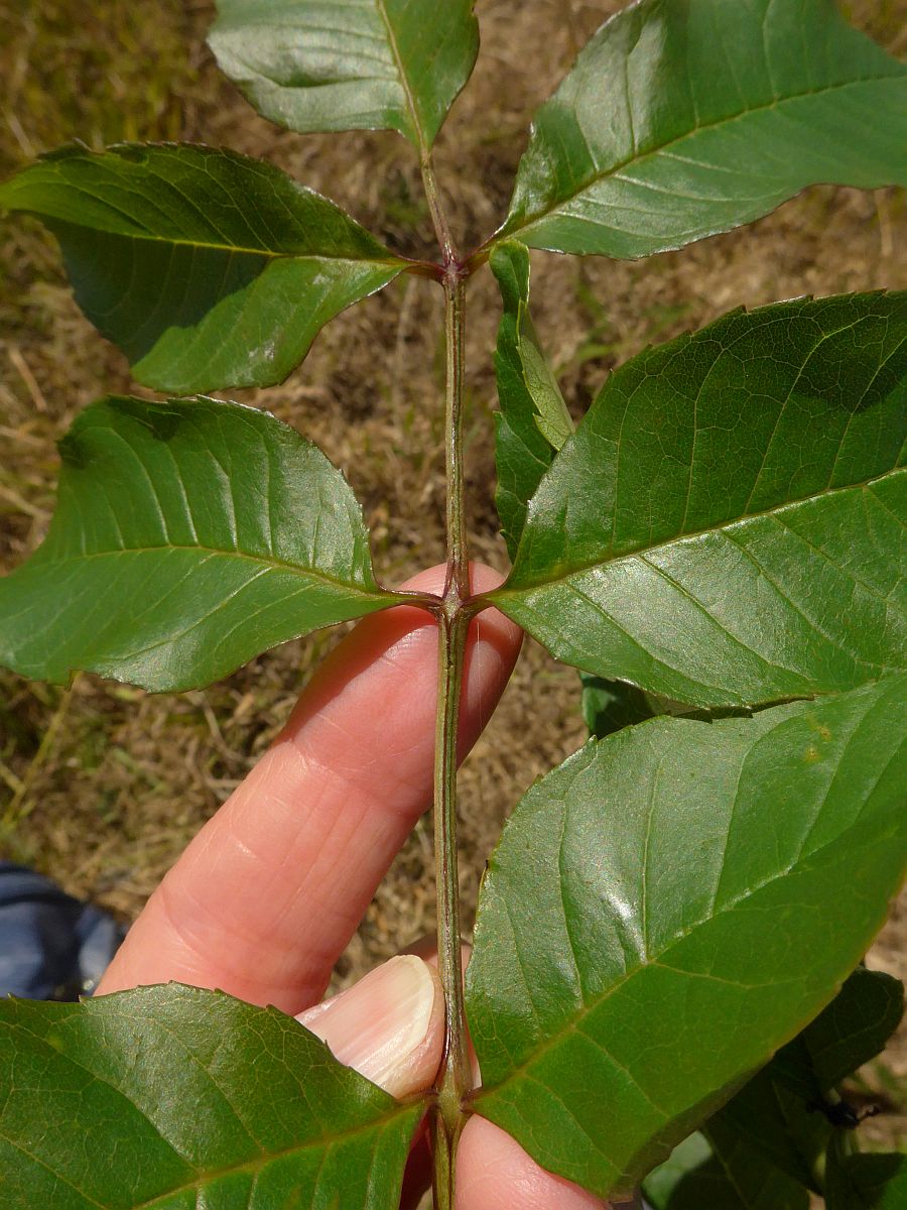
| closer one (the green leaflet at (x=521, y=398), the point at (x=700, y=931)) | the point at (x=700, y=931) |
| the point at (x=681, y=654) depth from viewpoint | 142 mm |
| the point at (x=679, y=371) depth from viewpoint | 142 mm |
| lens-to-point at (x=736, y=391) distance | 141 mm |
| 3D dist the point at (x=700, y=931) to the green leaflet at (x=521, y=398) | 59 mm |
